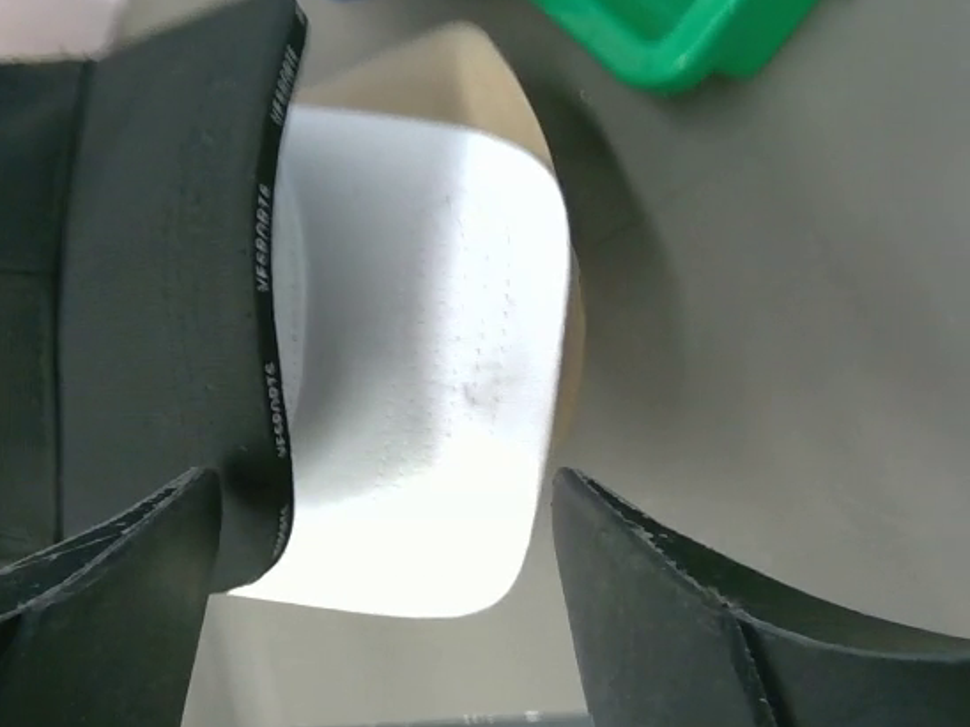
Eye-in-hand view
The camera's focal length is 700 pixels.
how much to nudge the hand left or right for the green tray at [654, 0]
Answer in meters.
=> 0.097m right, approximately.
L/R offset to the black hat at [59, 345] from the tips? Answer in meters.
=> Should be 0.088m left.
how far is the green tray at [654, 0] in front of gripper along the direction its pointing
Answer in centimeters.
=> 19.3cm ahead.
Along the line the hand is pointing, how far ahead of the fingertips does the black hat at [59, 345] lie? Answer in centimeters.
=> About 4.6cm.
